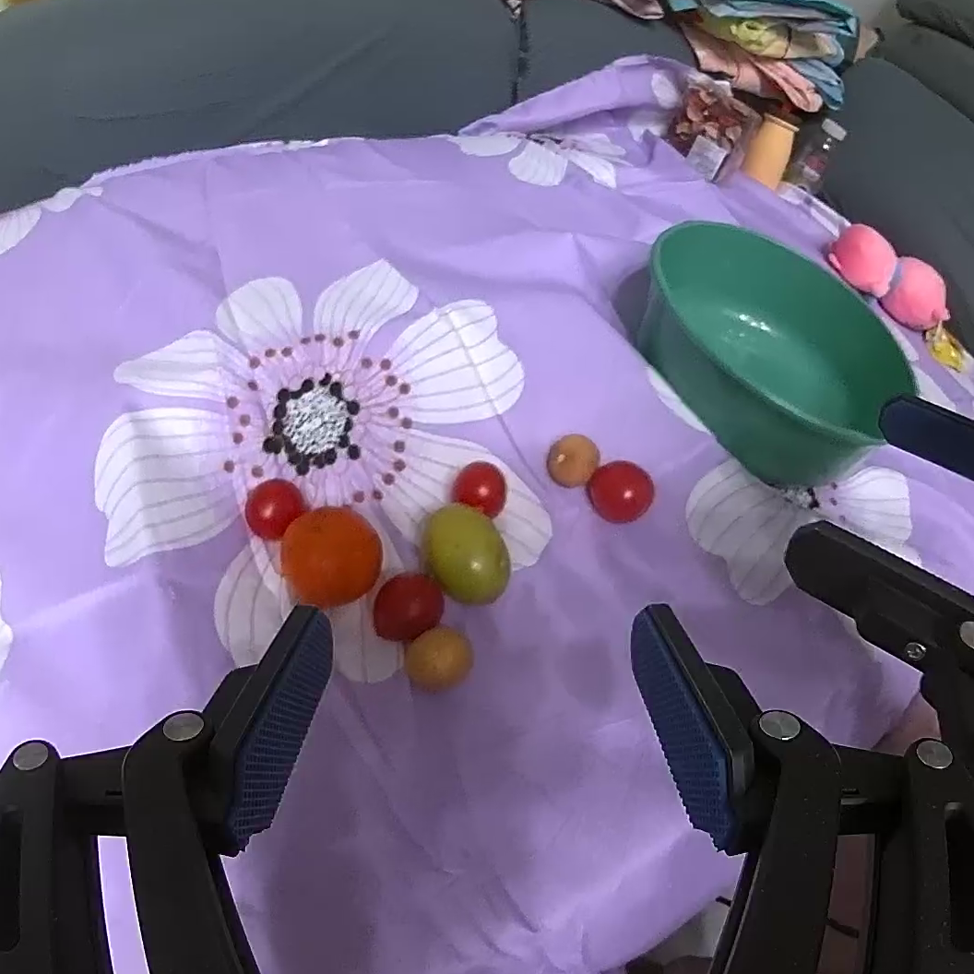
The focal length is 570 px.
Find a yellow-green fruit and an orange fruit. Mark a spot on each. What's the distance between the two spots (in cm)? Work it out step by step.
Yellow-green fruit: at (468, 559), depth ≈ 22.6 cm
Orange fruit: at (329, 547), depth ≈ 21.3 cm
Offset in the image plane ≈ 5.4 cm
Depth offset = 22.6 - 21.3 = 1.3 cm
Total distance = √(offset in the image plane² + depth offset²) = √(5.4² + 1.3²) = 5.6 cm
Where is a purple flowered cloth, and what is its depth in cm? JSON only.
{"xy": [57, 393], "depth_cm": 25.1}
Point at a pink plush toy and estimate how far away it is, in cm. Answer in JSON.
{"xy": [861, 255], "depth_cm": 54.8}
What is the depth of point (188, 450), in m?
0.243
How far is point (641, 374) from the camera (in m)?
0.313
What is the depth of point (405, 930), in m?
0.136
